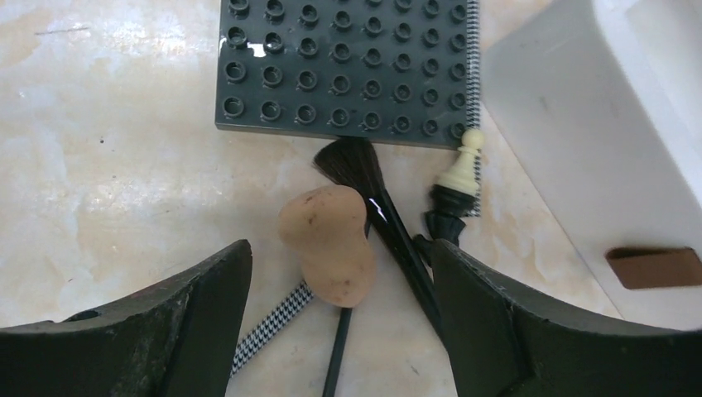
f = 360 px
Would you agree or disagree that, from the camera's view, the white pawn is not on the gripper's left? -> Agree.
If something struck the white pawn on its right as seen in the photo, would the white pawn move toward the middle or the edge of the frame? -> The middle.
